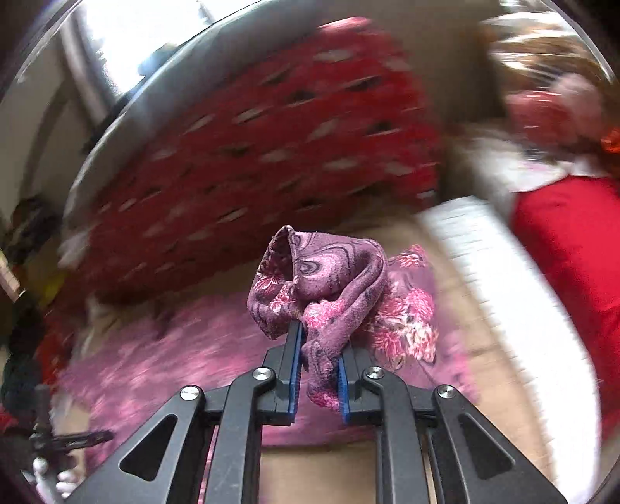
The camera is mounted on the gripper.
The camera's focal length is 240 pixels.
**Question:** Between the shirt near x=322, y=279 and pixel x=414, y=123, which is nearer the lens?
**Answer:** Looks like the shirt near x=322, y=279.

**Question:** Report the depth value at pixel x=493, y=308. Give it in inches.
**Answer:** 6.7 inches, roughly.

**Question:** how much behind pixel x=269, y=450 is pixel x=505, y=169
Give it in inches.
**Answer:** Depth difference is 6.0 inches.

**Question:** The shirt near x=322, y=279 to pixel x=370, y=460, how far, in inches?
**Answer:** roughly 5.7 inches

